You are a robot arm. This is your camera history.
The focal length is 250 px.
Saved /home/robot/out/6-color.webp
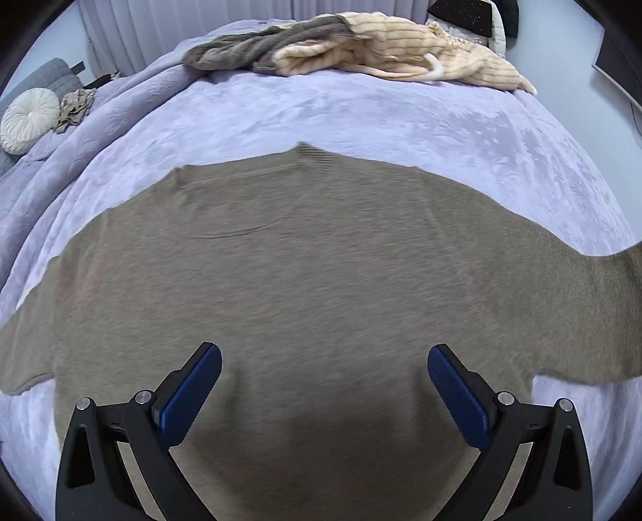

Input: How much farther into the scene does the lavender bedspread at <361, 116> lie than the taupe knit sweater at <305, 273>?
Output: Approx. 2.7 inches.
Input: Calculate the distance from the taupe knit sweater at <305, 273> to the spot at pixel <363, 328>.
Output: Approx. 2.0 inches.
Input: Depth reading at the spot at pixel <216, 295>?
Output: Approx. 6.2 inches.
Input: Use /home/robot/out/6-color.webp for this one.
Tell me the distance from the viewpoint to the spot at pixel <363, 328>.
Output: Approx. 5.8 inches.
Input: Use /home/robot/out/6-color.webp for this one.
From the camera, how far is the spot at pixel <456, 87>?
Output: Approx. 12.4 inches.
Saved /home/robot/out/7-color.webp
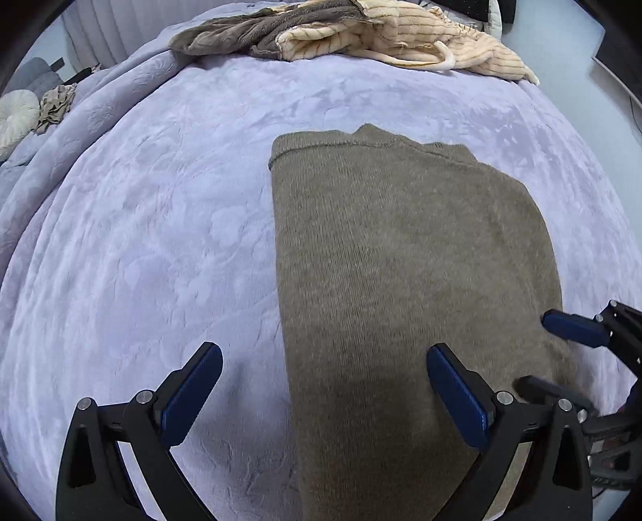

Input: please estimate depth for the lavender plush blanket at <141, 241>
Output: Approx. 6.5 inches.
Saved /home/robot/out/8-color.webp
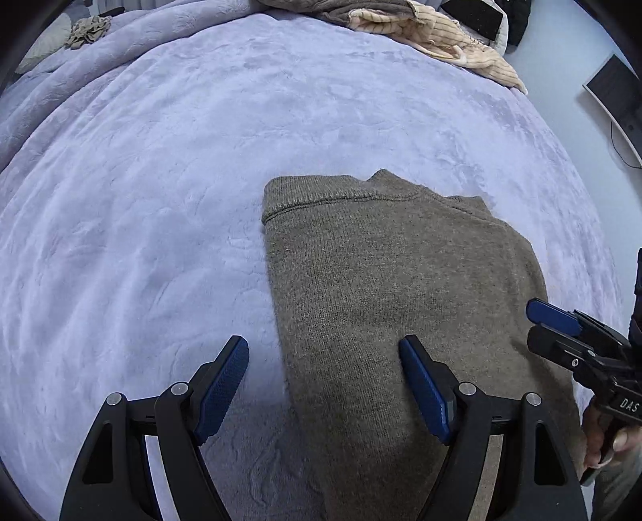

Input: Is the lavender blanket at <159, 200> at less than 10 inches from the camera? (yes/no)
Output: Yes.
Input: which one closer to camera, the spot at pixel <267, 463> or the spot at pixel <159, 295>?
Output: The spot at pixel <267, 463>.
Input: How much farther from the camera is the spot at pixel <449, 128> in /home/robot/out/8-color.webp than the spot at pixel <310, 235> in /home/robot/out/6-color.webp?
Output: 2.1 inches.
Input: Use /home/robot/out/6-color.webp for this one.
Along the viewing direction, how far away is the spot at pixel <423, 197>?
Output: Approx. 7.2 inches.
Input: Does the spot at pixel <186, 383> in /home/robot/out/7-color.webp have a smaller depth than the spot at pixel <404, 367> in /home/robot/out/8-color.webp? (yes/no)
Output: Yes.
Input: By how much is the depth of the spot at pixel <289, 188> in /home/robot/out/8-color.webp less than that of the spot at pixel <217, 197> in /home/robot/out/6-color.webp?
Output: 2.3 inches.
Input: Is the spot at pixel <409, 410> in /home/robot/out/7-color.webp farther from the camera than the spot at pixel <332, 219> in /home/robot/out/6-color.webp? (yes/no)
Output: No.
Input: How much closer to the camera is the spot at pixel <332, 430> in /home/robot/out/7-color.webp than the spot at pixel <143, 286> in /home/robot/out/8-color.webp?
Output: 1.0 inches.
